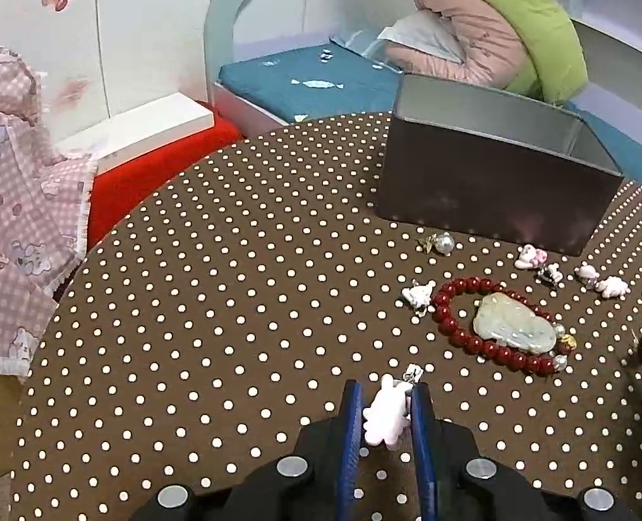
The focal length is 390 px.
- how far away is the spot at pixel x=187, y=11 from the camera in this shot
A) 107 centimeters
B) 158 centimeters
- A) 107 centimeters
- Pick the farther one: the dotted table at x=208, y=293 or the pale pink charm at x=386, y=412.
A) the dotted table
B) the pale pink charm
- A) the dotted table
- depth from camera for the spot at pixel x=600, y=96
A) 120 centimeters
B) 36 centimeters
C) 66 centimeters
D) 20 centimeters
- A) 120 centimeters
